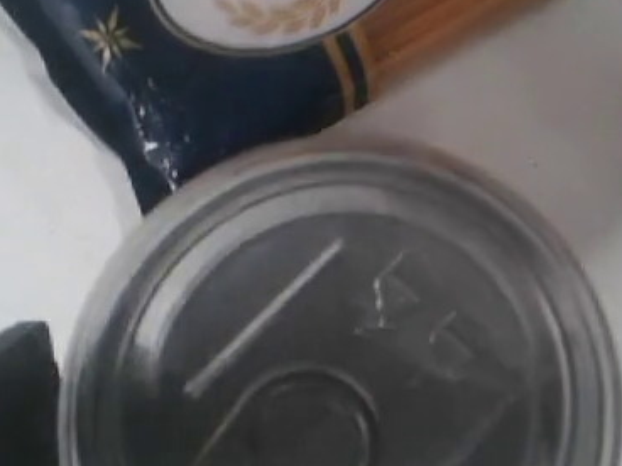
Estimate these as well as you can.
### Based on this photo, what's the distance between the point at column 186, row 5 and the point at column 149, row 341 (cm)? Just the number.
11.1

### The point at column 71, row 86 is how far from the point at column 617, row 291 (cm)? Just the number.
16.0

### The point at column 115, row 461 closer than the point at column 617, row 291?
Yes

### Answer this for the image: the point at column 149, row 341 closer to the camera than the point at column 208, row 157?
Yes

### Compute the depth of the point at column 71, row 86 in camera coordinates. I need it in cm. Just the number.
21.0

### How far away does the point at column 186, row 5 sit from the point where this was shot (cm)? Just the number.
20.7

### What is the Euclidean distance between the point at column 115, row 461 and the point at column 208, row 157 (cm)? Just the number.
10.4

